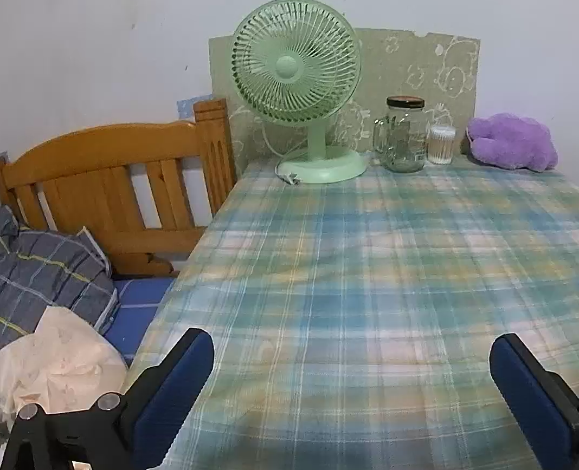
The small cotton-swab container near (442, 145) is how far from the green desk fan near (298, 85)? 12.9 inches
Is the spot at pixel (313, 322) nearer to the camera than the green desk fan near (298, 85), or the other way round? the spot at pixel (313, 322)
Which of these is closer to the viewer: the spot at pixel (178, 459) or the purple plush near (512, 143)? the spot at pixel (178, 459)
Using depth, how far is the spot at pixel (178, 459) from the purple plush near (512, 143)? 29.5 inches
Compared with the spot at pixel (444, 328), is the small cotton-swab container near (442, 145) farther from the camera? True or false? true
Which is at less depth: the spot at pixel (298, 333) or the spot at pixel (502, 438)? the spot at pixel (502, 438)
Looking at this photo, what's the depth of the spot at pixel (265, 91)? 18.9 inches
